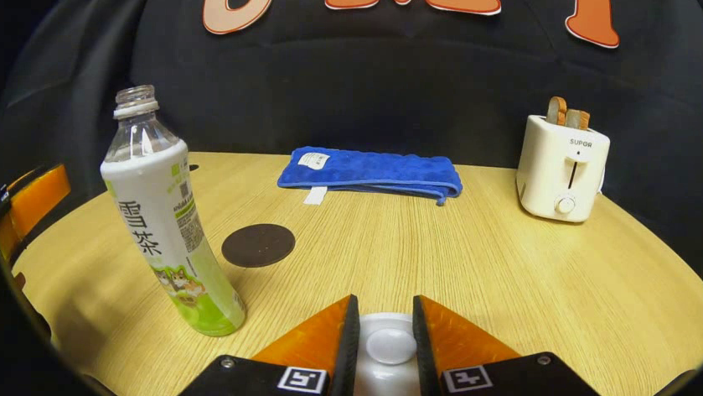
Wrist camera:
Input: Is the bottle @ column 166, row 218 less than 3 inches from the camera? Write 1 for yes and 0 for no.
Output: 0
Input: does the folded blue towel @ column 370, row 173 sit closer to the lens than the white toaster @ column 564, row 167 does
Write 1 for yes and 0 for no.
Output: 0
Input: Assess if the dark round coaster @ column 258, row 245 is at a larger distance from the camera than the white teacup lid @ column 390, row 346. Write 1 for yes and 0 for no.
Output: 1
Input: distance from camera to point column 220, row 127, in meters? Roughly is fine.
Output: 0.68 meters
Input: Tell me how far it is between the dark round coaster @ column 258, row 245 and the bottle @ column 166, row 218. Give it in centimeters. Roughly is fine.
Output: 21 centimeters
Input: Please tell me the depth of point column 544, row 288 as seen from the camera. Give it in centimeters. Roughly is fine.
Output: 23 centimeters
